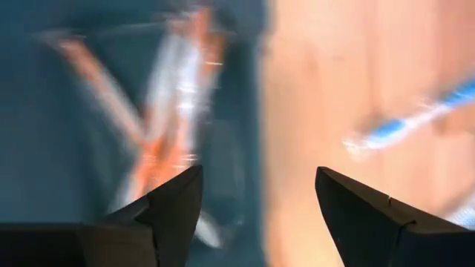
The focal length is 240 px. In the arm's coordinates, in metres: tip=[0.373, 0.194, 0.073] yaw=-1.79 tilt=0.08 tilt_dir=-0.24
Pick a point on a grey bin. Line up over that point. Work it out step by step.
Grey bin: pixel (67, 162)
Where the gripper would land: (250, 130)
Gap right in the image ≈ -0.128 m
Gap up in the image ≈ -0.017 m
Image right, in the arm's axes = (cos(yaw), sin(yaw)) = (cos(-1.79), sin(-1.79)) = (-0.217, -0.976)
Image up, in the arm's axes = (-sin(yaw), cos(yaw)) = (0.976, -0.217)
Move = gap right × image right + gap up × image up = -0.128 × (-0.217, -0.976) + (-0.017) × (0.976, -0.217) = (0.011, 0.129) m
Goal = tip + move = (0.373, 0.194) + (0.011, 0.129) = (0.384, 0.323) m
Length of the move = √(0.011² + 0.129²) = 0.129 m
Lined up before the move (within 0.02 m)? 0.129 ≥ 0.02, so no
